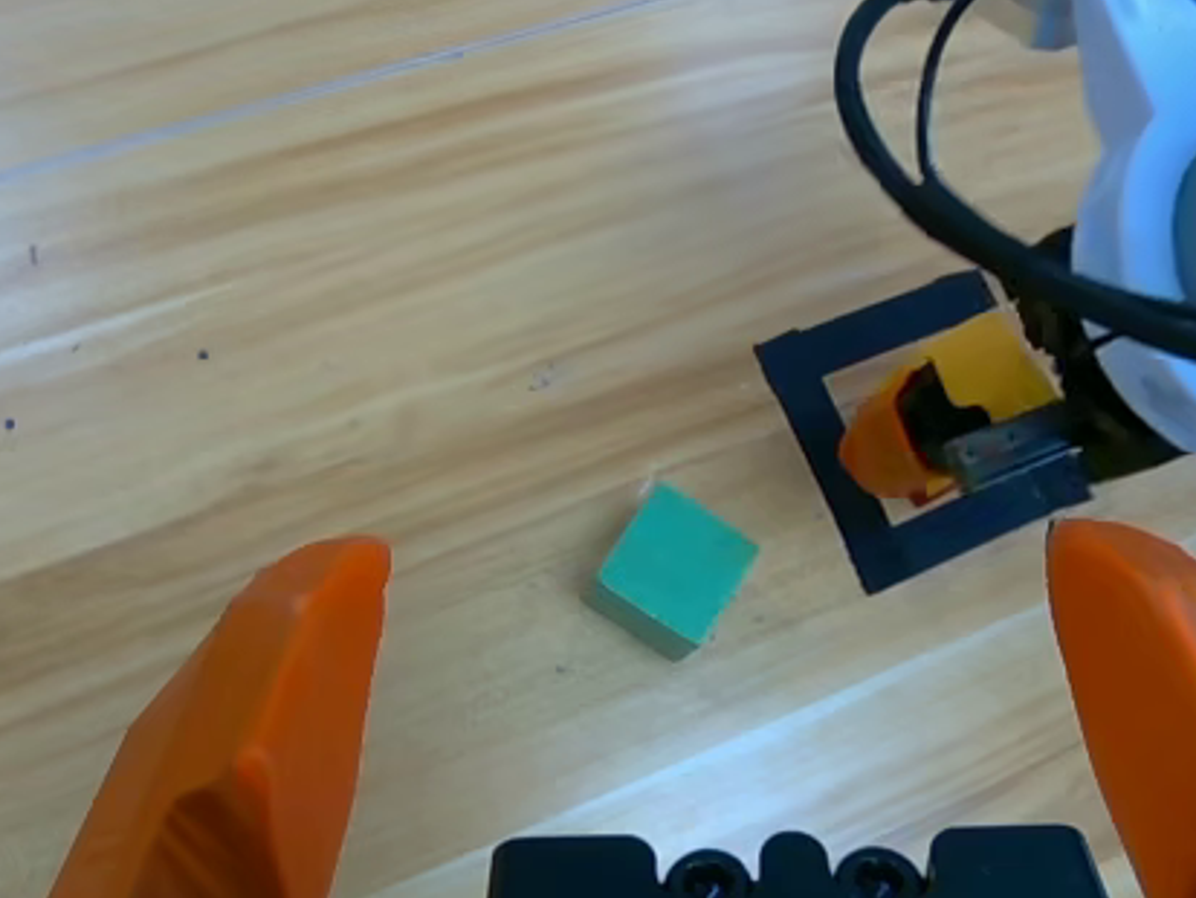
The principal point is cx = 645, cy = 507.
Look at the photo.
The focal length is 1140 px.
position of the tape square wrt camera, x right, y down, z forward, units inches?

[2.7, -1.0, 16.8]

